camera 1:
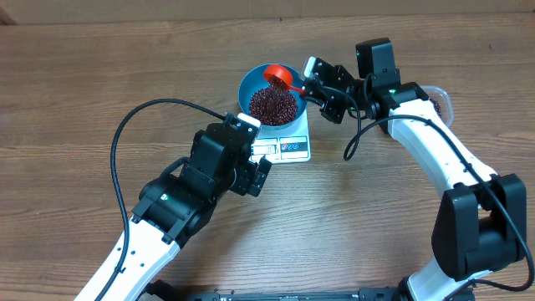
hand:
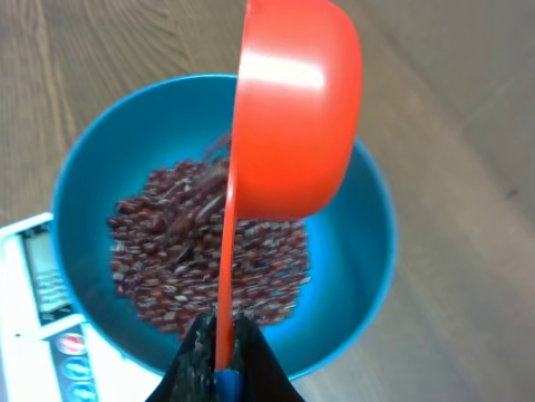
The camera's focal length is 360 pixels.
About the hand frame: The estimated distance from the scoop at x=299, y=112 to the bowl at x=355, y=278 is 13 cm.
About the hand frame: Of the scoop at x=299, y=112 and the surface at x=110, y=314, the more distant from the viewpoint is the surface at x=110, y=314.
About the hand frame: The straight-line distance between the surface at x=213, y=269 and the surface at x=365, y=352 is 13 cm.
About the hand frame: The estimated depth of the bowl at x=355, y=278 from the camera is 20 cm.
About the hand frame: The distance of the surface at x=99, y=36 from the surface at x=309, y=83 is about 34 cm.
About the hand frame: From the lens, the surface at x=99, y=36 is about 35 cm away.
